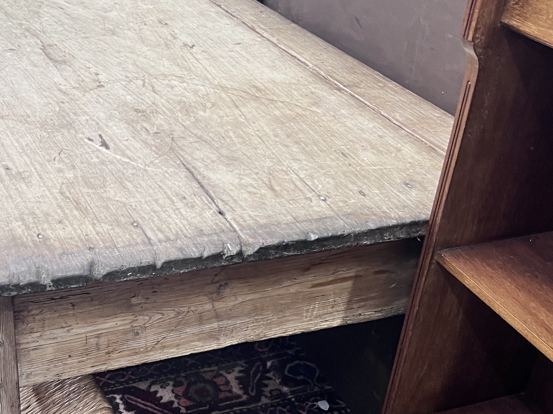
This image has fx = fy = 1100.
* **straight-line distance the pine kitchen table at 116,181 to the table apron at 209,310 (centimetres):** 23
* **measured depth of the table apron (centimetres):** 159
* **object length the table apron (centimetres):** 58
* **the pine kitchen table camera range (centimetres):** 160
